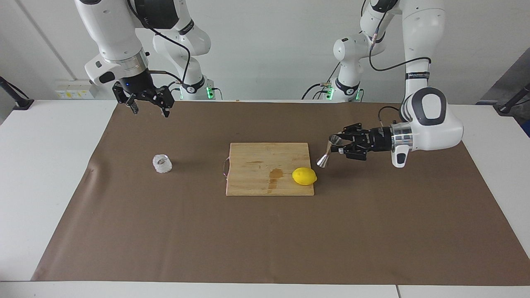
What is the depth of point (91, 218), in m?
0.90
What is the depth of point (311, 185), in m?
0.96
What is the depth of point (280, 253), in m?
0.84
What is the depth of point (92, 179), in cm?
98.4
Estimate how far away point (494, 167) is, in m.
1.05
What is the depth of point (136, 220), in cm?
89.5
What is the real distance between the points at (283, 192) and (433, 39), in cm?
66.6
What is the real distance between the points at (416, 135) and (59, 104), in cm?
150.8
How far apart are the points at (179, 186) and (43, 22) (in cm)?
146.2
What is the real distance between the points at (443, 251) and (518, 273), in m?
0.23
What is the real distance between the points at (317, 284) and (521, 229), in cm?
77.4
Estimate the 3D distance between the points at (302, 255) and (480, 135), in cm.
99.9
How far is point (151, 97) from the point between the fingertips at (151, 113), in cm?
8.8
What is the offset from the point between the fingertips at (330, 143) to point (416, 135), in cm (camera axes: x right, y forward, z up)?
21.3, -10.7, 2.2
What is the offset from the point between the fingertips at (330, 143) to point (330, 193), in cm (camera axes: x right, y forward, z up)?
3.8, 15.0, -18.4
